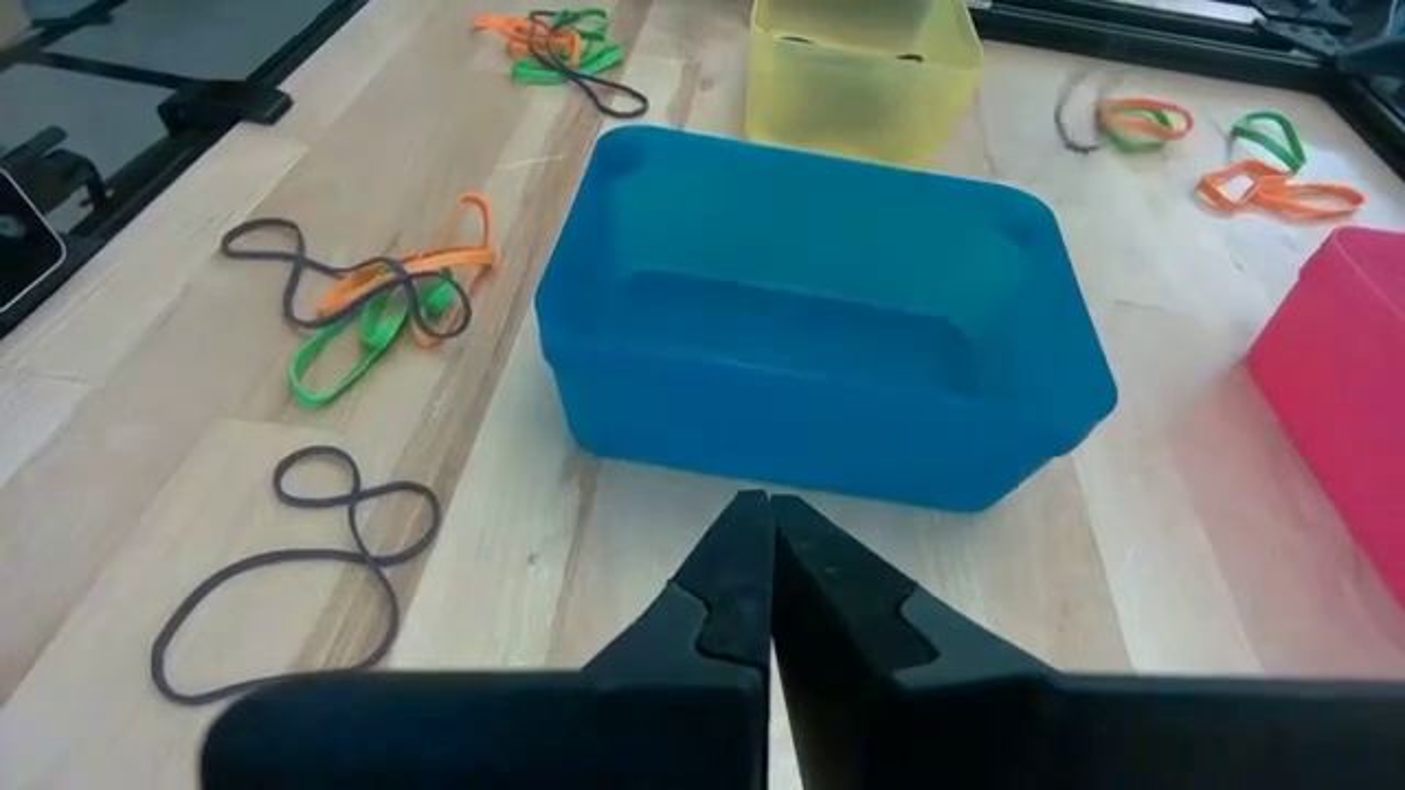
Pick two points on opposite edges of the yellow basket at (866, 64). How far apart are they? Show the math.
Real size ≈ 11.9 cm
Opposite edges: (749, 83), (978, 83)
Apparent size = 978 - 749 = 229 px
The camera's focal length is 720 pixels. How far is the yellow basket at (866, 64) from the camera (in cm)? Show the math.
Distance from the camera = focal length × real size / apparent size = 720 × 11.9 / 229 = 37.4 cm
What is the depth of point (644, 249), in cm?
32.7
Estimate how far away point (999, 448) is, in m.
0.231
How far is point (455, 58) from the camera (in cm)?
44.5
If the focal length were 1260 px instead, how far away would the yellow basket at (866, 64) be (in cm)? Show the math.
Distance from the camera = focal length × real size / apparent size = 1260 × 11.9 / 229 = 65.5 cm
